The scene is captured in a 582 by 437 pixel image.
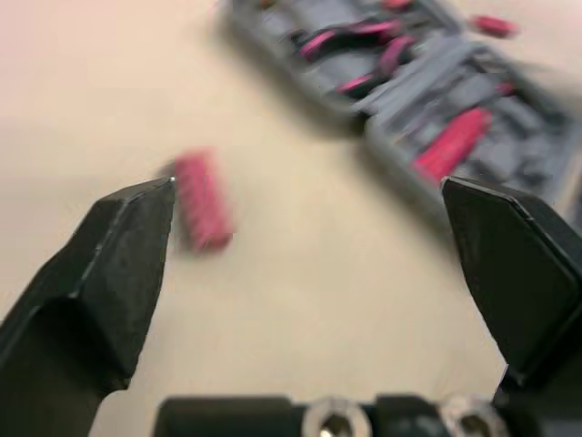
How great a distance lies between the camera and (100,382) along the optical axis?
6.4 centimetres

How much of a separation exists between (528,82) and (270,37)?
0.210m

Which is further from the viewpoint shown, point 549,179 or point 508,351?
point 549,179

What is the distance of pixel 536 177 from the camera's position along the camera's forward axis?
0.252m

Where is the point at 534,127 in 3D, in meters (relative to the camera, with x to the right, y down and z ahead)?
(0.189, -0.071, 0.275)

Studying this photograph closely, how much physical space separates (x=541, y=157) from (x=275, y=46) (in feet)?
0.697

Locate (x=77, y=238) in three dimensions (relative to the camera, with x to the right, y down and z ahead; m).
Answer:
(-0.037, 0.003, 0.061)

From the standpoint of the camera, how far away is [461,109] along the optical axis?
0.857ft

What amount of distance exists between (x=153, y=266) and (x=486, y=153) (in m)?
0.251

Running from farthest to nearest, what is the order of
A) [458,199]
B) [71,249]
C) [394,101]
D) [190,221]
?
1. [394,101]
2. [190,221]
3. [458,199]
4. [71,249]

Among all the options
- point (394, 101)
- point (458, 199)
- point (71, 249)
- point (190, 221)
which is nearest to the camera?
point (71, 249)

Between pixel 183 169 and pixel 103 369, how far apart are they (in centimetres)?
13.9

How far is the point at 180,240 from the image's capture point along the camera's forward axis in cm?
17.0

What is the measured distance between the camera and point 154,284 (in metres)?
0.079

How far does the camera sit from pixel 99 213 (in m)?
0.067

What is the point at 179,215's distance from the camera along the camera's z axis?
17.7 cm

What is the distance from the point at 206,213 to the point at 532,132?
0.257 m

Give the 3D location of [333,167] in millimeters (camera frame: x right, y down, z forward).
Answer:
(25, -32, 222)

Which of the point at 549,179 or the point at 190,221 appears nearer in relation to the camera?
the point at 190,221

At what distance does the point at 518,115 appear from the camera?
27.7 centimetres

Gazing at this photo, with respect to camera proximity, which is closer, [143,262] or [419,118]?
[143,262]

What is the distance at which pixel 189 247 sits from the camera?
0.169 m
